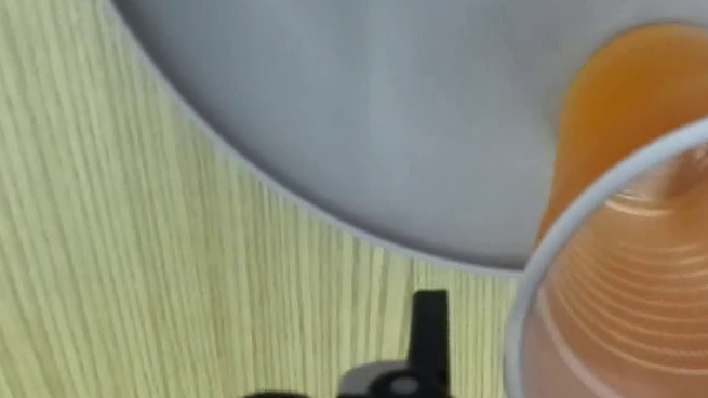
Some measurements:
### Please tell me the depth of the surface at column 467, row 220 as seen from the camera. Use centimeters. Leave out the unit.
24.0

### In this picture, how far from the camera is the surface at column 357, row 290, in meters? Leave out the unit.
0.260

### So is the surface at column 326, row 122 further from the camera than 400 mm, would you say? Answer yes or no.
No.

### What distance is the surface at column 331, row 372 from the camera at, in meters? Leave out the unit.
0.275

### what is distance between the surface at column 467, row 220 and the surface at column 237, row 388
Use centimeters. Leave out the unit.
10.6

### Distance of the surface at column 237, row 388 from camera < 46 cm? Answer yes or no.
Yes.

